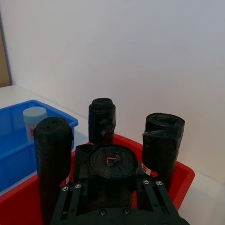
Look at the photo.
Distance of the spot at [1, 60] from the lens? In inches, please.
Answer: Roughly 29 inches.
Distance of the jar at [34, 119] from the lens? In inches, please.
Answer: Roughly 15 inches.
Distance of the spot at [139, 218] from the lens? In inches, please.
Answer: Roughly 4 inches.
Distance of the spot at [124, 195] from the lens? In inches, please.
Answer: Roughly 6 inches.
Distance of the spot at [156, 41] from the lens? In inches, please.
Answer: Roughly 14 inches.
